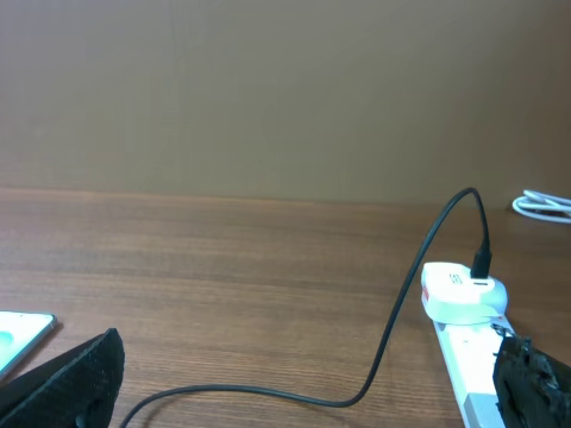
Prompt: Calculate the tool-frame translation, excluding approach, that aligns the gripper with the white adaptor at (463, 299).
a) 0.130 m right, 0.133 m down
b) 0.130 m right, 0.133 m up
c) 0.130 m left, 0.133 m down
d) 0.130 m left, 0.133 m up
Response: a) 0.130 m right, 0.133 m down

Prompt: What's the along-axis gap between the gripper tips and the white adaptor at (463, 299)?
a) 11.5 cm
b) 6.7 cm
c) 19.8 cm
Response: c) 19.8 cm

